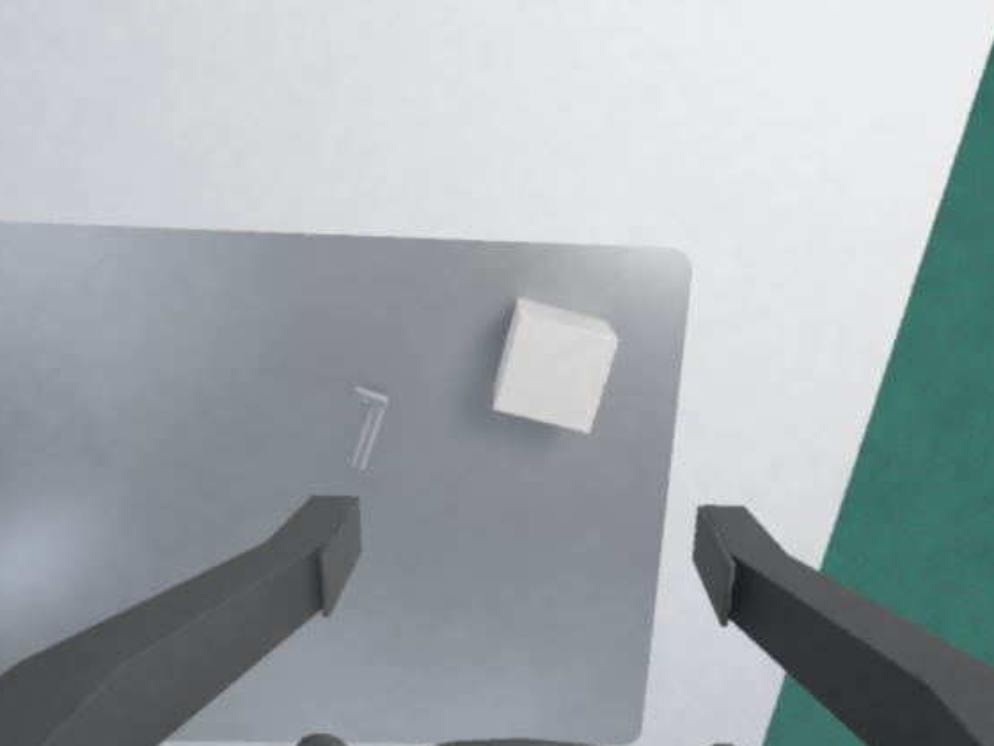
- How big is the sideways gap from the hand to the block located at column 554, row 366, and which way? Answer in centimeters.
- I'd say 1.0 cm to the right.
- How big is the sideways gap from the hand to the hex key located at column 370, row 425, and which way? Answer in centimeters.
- I'd say 8.4 cm to the left.
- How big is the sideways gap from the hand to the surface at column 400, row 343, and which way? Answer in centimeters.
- I'd say 6.7 cm to the left.
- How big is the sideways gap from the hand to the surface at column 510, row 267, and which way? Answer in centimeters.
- I'd say 1.1 cm to the left.
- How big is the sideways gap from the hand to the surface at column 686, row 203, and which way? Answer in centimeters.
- I'd say 7.5 cm to the right.
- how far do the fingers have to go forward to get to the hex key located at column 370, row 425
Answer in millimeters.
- Roughly 214 mm.
